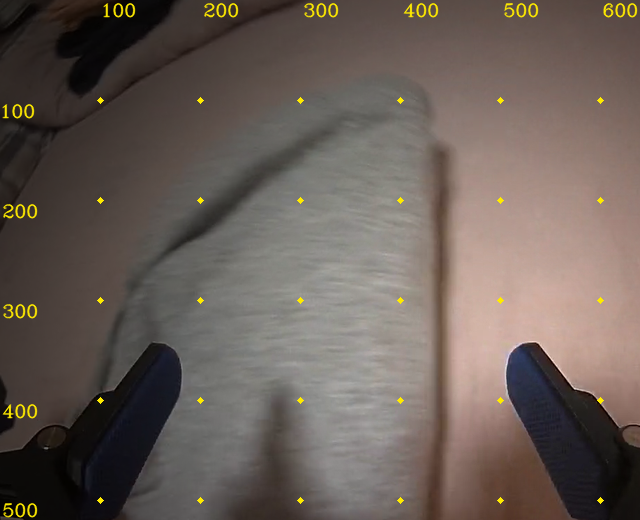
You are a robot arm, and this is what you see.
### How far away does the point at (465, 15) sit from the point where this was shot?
Approximately 339 mm

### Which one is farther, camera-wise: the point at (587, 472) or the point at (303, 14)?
The point at (303, 14)

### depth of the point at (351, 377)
Approximately 156 mm

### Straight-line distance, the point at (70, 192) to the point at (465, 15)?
Approximately 567 mm

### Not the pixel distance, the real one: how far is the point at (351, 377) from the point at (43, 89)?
Approximately 919 mm

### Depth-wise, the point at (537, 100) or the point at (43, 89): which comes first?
The point at (537, 100)

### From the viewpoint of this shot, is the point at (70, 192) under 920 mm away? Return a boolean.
True

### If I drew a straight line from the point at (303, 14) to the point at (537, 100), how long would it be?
Approximately 387 mm

